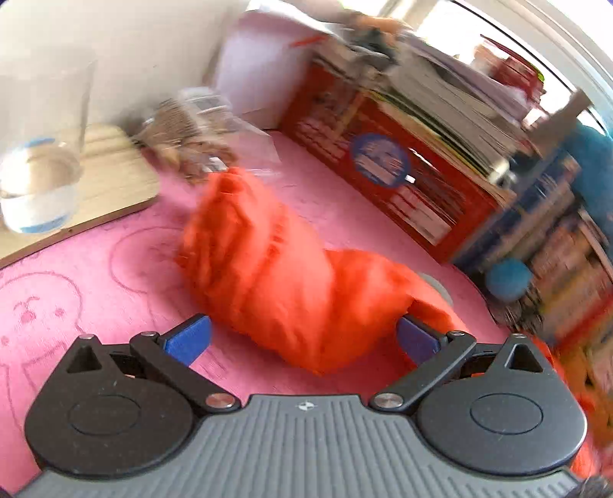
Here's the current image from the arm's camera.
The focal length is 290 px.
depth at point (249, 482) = 0.036m
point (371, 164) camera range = 0.417m
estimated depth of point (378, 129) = 0.392m
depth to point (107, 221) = 0.159m
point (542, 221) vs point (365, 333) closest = point (365, 333)
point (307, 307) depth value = 0.138m
